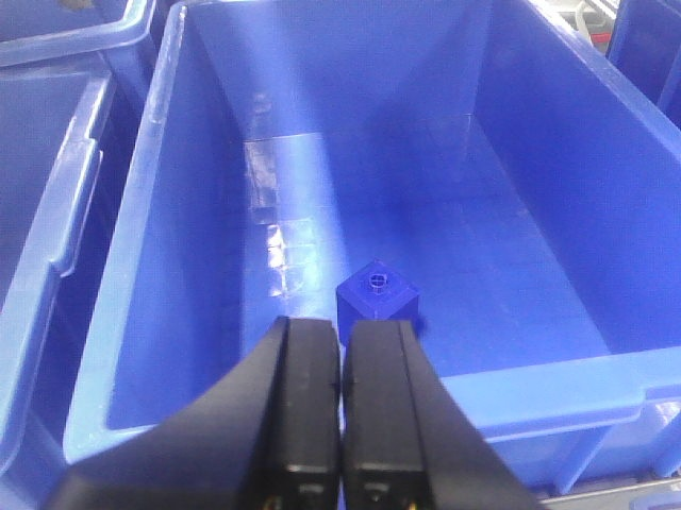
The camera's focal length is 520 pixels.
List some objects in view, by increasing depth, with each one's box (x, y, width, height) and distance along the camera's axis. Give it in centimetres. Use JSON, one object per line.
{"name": "blue cube", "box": [336, 259, 83, 86], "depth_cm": 37.6}
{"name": "blue plastic bin", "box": [0, 56, 135, 454], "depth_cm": 40.2}
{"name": "blue plastic bin", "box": [608, 0, 73, 126], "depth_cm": 52.9}
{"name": "blue plastic bin", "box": [64, 0, 617, 492], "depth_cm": 59.5}

